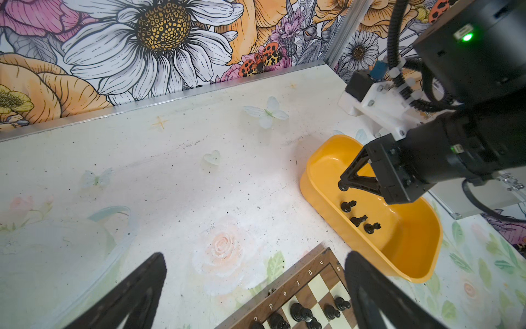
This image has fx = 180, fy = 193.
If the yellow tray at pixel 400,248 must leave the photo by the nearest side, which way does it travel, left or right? right
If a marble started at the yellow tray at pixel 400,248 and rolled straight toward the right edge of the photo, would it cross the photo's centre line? no
